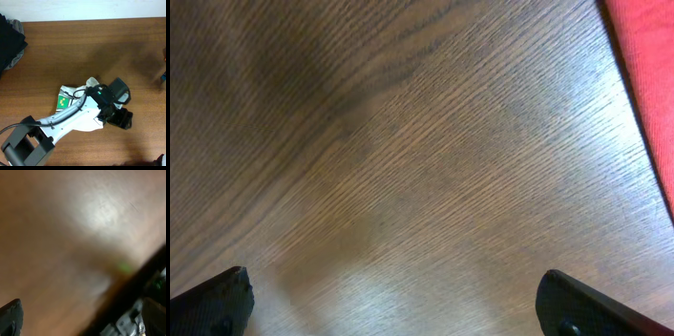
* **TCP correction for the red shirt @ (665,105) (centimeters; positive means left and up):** [-12.4, 4.0]
